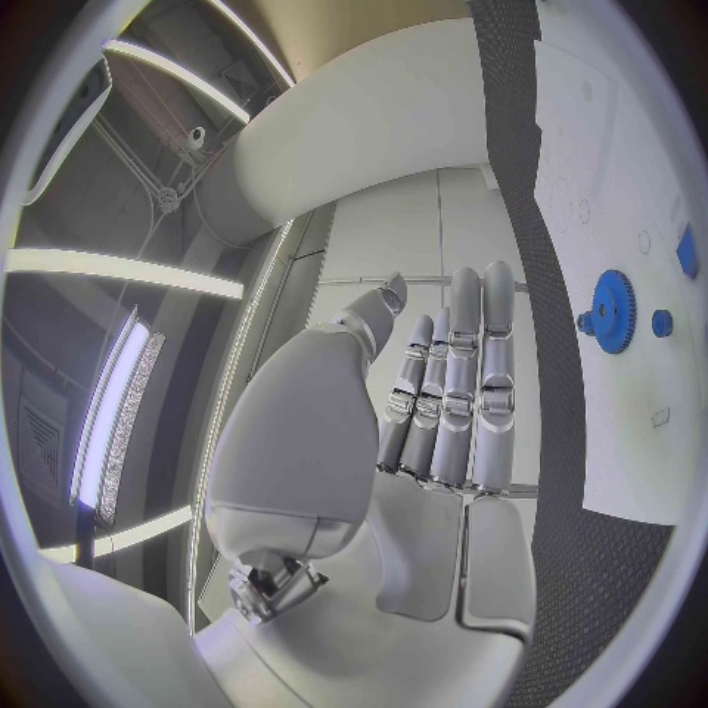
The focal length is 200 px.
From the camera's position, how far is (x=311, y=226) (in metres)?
2.146

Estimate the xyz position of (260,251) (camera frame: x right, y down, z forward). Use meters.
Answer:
(-0.887, -0.777, 1.631)

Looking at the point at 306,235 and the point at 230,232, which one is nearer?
the point at 230,232

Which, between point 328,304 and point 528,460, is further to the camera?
point 328,304

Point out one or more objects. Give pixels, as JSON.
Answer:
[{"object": "gear", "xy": [612, 310]}]

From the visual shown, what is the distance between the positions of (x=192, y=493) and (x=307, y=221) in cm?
251.5

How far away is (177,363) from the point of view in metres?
1.309

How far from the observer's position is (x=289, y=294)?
1.923 metres

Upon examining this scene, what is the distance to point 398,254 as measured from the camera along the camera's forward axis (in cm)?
124.3

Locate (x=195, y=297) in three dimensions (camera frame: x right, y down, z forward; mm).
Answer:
(-1429, -424, 1415)

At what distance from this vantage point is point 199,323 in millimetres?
1479

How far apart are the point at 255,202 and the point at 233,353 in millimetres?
987

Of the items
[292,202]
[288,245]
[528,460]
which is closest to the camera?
[528,460]

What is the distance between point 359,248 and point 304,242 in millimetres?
1012

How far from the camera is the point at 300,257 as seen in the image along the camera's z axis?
2.069 metres

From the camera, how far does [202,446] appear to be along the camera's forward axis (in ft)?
3.738

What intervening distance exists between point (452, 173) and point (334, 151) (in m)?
0.930

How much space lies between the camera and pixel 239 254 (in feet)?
5.978
